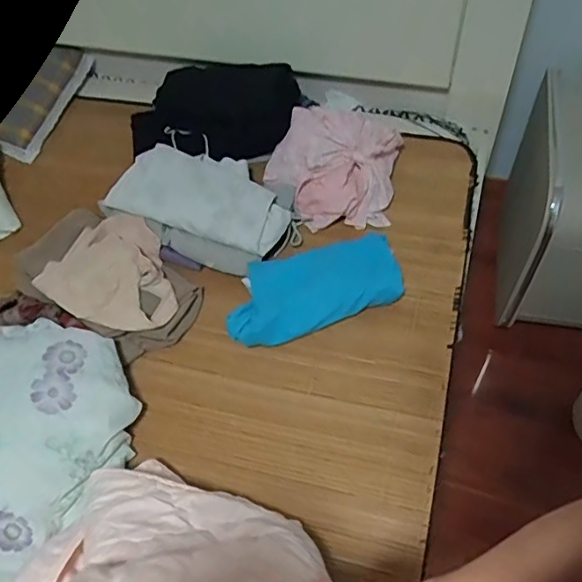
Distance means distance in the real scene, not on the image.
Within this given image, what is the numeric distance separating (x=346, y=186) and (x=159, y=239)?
37.5 centimetres

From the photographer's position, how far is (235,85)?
1.175 metres

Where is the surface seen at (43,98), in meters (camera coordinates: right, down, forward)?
(-0.554, -0.432, 1.245)

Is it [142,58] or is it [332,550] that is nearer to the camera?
[332,550]

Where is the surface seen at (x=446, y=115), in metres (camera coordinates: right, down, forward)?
(0.336, -0.380, 1.201)

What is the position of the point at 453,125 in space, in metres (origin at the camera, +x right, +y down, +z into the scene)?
(0.354, -0.360, 1.209)

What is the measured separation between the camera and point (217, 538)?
0.700 m

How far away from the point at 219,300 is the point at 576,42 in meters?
0.738

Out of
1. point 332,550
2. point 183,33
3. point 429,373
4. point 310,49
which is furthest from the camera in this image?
point 183,33

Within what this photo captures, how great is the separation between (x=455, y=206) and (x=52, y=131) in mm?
909

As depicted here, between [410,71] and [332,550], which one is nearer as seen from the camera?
[332,550]

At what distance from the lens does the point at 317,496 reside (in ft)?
2.731

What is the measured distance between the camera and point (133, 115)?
1213 millimetres

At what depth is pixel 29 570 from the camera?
712 millimetres

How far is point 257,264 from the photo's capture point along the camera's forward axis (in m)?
1.005

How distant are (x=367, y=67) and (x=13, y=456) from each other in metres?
1.023

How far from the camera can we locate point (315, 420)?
2.957 ft

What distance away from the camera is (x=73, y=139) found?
1242 millimetres

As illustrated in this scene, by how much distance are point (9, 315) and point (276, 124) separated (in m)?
0.647

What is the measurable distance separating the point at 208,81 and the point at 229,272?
0.432 metres

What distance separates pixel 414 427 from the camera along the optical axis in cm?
87.6

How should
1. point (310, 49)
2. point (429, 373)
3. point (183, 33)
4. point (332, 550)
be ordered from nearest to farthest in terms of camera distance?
point (332, 550) < point (429, 373) < point (310, 49) < point (183, 33)

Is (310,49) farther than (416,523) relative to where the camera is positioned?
Yes
